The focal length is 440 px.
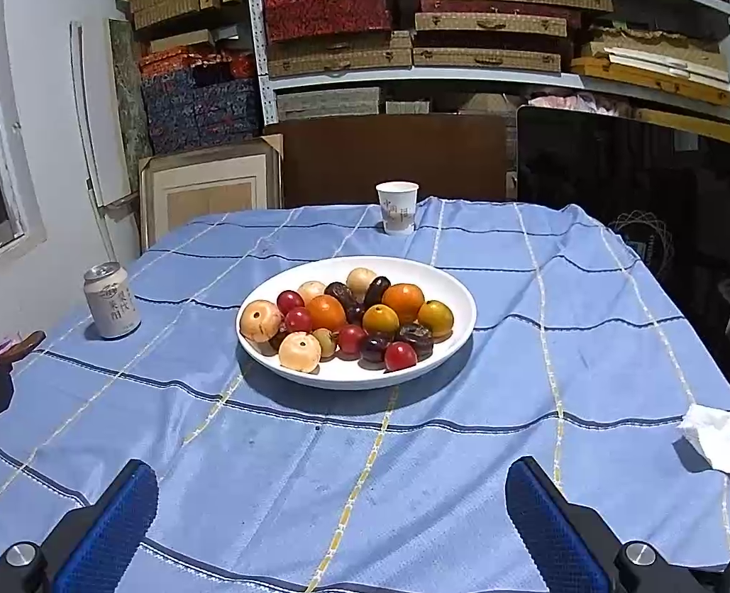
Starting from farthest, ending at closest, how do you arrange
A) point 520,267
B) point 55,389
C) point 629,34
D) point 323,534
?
point 629,34, point 520,267, point 55,389, point 323,534

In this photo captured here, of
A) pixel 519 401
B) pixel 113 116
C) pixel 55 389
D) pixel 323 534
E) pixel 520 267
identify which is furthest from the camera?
pixel 113 116

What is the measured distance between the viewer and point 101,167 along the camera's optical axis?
4.910ft

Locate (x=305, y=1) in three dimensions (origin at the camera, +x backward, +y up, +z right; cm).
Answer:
(-125.5, 103.2, -18.2)

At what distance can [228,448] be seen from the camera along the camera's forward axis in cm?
33.9

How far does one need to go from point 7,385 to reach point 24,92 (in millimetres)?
1598

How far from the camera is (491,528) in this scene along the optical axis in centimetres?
25.5

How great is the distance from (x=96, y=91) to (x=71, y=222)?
55.4cm

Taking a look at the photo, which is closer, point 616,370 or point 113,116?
point 616,370

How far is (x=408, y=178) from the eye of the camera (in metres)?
1.55

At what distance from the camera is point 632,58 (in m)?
1.17

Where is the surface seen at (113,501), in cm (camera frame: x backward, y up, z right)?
(-7.7, -4.5, -5.6)

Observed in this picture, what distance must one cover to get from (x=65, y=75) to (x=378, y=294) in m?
1.61

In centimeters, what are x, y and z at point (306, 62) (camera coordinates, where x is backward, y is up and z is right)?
(-144.4, 87.0, -20.1)

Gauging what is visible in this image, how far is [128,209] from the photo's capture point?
168.6cm

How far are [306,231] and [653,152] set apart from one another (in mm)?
1277

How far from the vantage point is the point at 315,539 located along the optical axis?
0.26m

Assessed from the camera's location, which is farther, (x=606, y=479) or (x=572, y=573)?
(x=606, y=479)

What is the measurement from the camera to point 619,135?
4.102 feet

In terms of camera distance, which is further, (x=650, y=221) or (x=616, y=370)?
(x=650, y=221)

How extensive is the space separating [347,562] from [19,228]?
1644mm

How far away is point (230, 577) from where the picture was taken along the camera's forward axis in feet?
0.74

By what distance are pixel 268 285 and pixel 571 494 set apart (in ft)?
1.33
